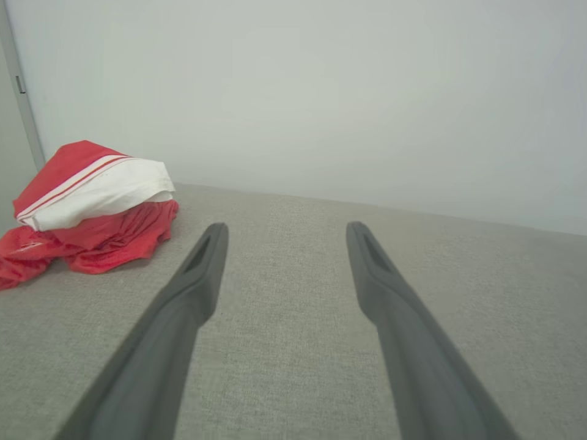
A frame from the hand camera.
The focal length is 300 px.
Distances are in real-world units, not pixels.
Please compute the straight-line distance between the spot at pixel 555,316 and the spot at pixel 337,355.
roughly 242 mm
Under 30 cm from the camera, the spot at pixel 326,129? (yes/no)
no
